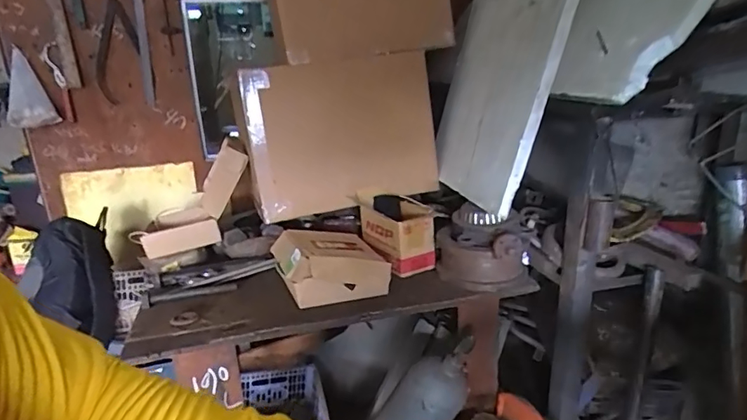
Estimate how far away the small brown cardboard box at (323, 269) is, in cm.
117.6
